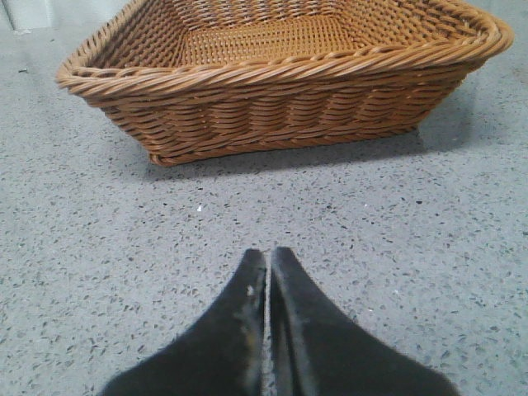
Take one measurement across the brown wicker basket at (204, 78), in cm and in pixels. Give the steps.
Physical size ≈ 20.8 cm
Edges: (58, 82), (459, 82)
Apparent size = 459 − 58 = 401 px
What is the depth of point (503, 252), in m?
0.17
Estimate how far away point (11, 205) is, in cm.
23.7
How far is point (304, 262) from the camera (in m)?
0.18
